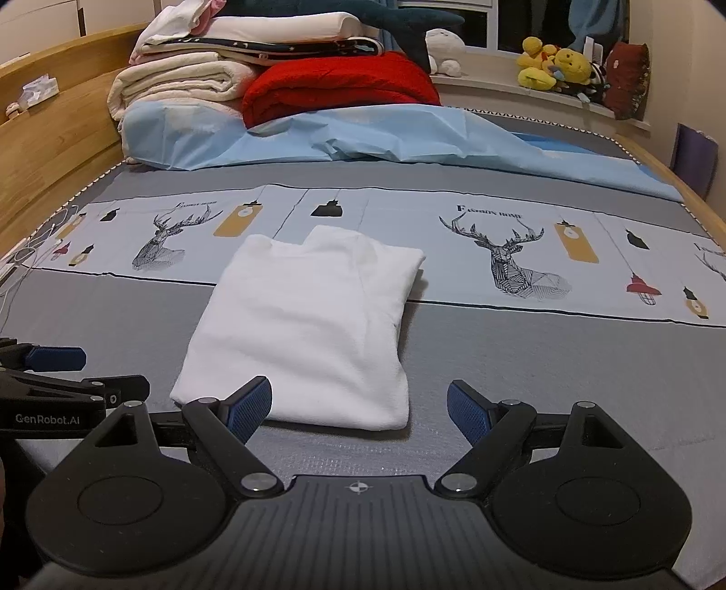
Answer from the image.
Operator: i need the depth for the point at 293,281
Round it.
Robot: Somewhere near 15 in.
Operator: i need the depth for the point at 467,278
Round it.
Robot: Somewhere near 17 in.
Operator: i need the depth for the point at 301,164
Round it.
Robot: Somewhere near 31 in.
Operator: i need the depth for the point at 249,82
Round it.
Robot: Somewhere near 33 in.
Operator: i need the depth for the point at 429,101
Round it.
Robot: Somewhere near 30 in.
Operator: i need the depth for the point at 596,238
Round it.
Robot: Somewhere near 20 in.
